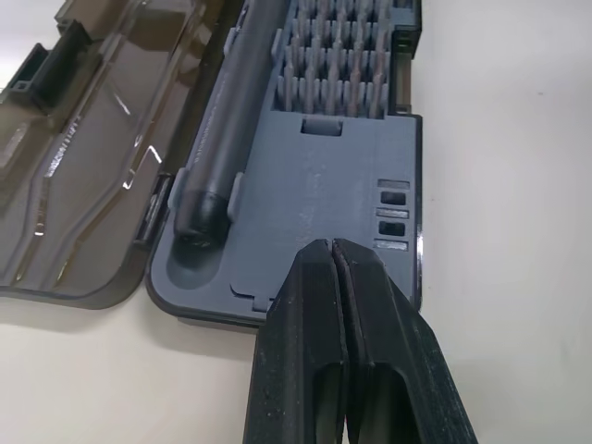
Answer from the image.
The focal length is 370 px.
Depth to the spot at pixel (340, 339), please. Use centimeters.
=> 6.0 centimeters
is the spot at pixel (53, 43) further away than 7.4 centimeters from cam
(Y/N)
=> Y
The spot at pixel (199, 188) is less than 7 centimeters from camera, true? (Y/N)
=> N
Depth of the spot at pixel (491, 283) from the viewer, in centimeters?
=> 11.0 centimeters
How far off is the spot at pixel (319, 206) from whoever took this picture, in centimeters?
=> 11.0 centimeters
